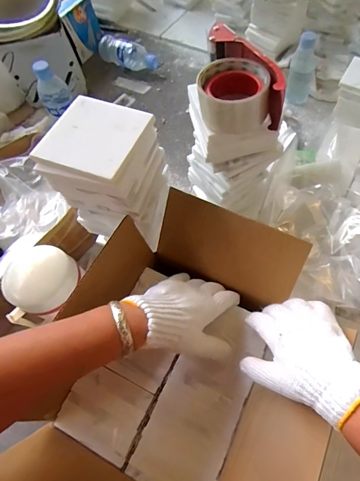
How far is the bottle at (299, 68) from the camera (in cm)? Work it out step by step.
Opposite edges: (310, 31), (294, 105)
True size ≈ 17.6 cm
Size in the image = √((310 − 294)² + (105 − 31)²) = 76 px
Focal length ≈ 310 px
Depth = focal length × true size ÷ size in the image = 310 × 17.6 ÷ 76 = 71.8 cm
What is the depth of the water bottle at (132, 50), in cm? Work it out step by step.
Opposite edges: (98, 44), (159, 65)
True size ≈ 17.0 cm
Size in the image = √((159 − 98)² + (65 − 44)²) = 65 px
Depth = focal length × true size ÷ size in the image = 310 × 17.0 ÷ 65 = 81.1 cm
